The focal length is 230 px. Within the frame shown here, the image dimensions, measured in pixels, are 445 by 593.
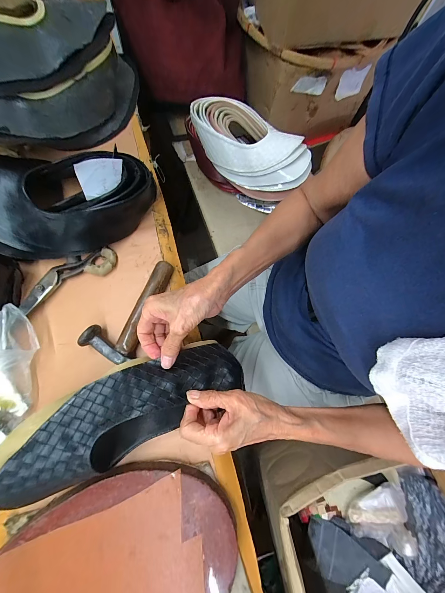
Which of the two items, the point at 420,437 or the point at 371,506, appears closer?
the point at 420,437

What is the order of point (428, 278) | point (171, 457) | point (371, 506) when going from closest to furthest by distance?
point (428, 278) → point (171, 457) → point (371, 506)

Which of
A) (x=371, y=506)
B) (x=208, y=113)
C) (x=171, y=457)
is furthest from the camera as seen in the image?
(x=208, y=113)

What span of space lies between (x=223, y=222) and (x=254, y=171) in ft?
0.496

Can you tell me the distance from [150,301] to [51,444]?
168mm

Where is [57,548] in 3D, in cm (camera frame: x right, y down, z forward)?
(-18.1, 27.7, 25.5)

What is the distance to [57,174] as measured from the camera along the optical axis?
13.02 inches

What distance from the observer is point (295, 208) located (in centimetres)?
29.8

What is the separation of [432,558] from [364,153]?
66.1 cm

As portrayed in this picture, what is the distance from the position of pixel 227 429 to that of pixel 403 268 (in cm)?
21.4

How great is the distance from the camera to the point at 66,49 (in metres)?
0.302

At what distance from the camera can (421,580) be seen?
0.402 meters

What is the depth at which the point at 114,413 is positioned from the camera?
244 millimetres

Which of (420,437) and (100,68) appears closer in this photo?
(420,437)

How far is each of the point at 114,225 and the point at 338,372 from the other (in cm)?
38.3

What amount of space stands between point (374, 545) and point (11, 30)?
938mm

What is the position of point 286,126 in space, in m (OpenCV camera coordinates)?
(0.199, -0.533, 0.726)

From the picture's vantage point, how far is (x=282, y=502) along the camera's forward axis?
0.991 feet

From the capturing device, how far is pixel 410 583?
0.406m

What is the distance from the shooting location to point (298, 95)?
0.628 metres

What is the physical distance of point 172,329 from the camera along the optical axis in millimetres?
249

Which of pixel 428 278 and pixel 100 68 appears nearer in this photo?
pixel 428 278

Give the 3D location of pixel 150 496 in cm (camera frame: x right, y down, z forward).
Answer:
(-8.2, 23.0, 26.5)
